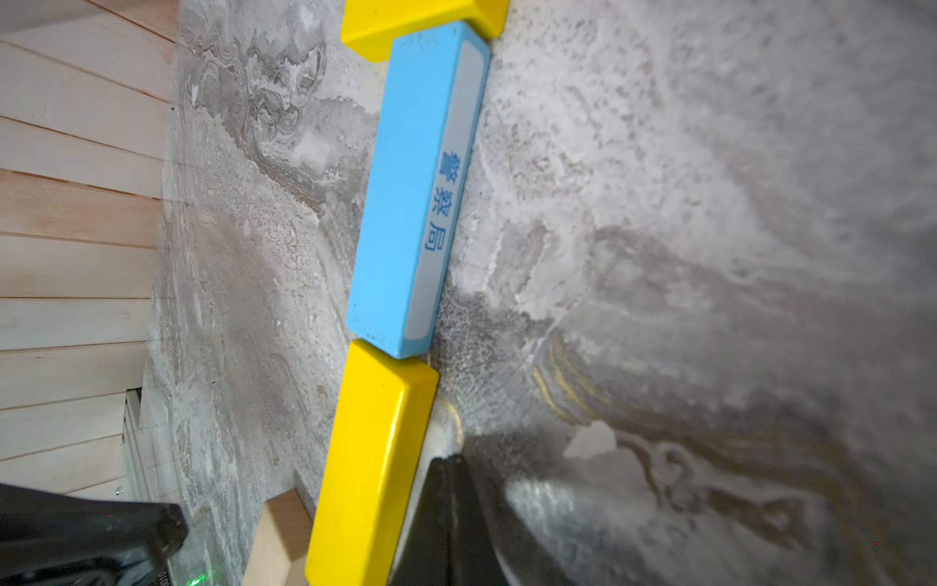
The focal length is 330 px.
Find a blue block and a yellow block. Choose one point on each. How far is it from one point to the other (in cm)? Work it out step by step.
Blue block: at (437, 72), depth ≈ 8.6 cm
Yellow block: at (388, 389), depth ≈ 9.4 cm
Offset across the image ≈ 8.1 cm
Depth offset = 9.4 - 8.6 = 0.8 cm
Distance = √(offset across the image² + depth offset²) = √(8.1² + 0.8²) = 8.1 cm
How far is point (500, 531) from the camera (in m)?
0.090
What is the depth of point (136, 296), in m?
0.452
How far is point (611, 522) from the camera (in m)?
0.072
